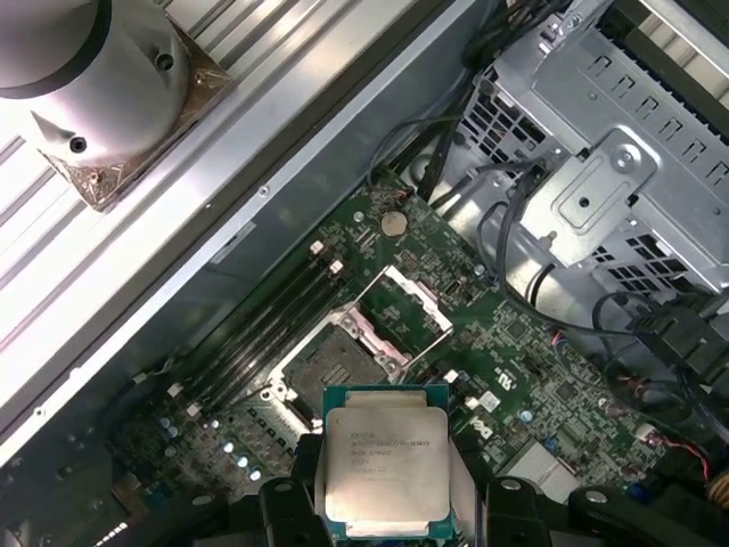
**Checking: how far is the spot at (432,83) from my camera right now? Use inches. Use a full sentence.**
The depth of the spot at (432,83) is 11.6 in.

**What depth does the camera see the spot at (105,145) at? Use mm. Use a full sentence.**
Along the camera's viewing axis, the spot at (105,145) is 346 mm out.

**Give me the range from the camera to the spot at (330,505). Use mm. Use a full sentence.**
The camera sees the spot at (330,505) at a depth of 152 mm.

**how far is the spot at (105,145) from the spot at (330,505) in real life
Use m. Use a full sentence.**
The distance from the spot at (330,505) to the spot at (105,145) is 0.324 m.

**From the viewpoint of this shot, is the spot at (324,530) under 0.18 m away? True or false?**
true

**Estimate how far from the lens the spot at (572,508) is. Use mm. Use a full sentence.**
The distance between the lens and the spot at (572,508) is 106 mm.

